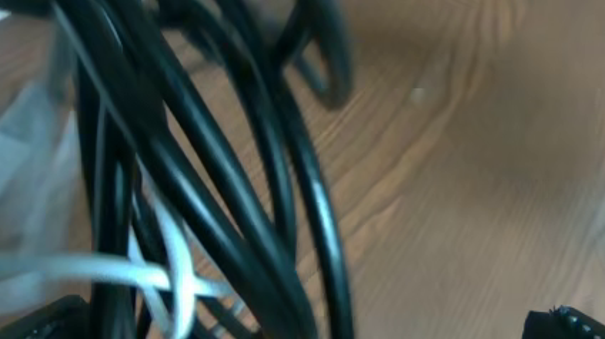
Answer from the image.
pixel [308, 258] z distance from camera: 35.2 cm.
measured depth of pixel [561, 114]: 48.3 cm.
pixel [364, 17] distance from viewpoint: 50.0 cm.
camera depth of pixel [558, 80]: 51.0 cm.
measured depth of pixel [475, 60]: 50.0 cm.
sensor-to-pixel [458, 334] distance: 34.6 cm.
